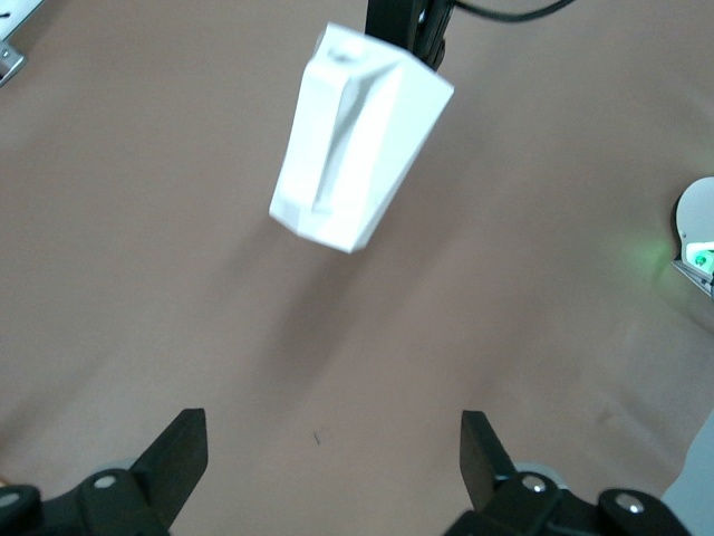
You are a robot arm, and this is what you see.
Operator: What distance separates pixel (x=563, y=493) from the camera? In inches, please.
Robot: Depth: 4.1 in.
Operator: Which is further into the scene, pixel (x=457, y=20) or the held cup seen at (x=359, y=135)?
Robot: Pixel (x=457, y=20), it's more distant.
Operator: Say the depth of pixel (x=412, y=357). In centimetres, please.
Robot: About 64.4 cm.
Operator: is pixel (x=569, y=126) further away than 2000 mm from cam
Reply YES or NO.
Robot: NO
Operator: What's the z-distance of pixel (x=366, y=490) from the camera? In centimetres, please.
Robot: The camera is 62.7 cm from pixel (x=366, y=490).
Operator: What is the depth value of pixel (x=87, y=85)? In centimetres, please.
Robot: Looks like 60.0 cm.
